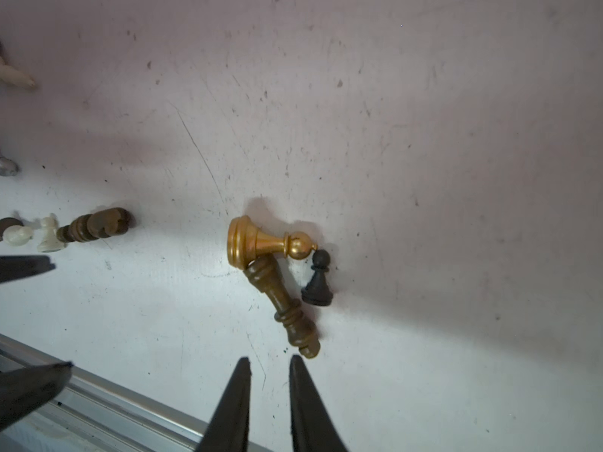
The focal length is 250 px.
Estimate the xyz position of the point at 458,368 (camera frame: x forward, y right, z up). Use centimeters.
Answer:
(13.0, 7.3, -6.3)

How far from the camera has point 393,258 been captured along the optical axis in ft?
0.411

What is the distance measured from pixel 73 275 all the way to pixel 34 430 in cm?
20.4

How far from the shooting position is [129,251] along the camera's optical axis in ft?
0.534

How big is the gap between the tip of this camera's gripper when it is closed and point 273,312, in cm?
5.3

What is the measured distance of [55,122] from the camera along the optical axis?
15.4cm

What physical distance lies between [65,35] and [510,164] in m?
0.244

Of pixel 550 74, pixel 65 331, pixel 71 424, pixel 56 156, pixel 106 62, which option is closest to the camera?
pixel 550 74

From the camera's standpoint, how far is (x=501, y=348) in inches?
4.86

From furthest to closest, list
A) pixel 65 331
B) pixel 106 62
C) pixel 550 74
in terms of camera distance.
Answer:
1. pixel 65 331
2. pixel 106 62
3. pixel 550 74

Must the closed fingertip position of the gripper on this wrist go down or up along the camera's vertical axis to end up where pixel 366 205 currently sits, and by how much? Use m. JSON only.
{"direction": "up", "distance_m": 0.059}

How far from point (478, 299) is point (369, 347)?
0.054 metres

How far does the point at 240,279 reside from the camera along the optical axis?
0.483 feet

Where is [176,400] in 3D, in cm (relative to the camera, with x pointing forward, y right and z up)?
(18.4, -9.6, -12.5)

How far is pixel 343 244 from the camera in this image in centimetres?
12.9

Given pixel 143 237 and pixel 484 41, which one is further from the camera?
pixel 143 237

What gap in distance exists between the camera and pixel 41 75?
0.149 metres

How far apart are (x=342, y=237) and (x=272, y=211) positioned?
38mm

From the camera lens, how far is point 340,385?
0.483 feet

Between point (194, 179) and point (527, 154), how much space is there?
15.0 cm

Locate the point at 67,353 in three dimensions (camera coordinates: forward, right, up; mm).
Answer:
(206, -213, -108)

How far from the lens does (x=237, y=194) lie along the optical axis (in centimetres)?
13.5

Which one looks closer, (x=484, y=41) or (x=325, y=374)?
(x=484, y=41)

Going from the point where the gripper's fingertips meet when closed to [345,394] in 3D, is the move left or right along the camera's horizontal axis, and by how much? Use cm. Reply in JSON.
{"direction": "right", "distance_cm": 3.5}

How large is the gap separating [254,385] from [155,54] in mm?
193

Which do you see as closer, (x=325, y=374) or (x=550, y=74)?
(x=550, y=74)

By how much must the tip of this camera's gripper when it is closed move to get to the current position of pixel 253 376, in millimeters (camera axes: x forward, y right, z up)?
(66, -20, -40)
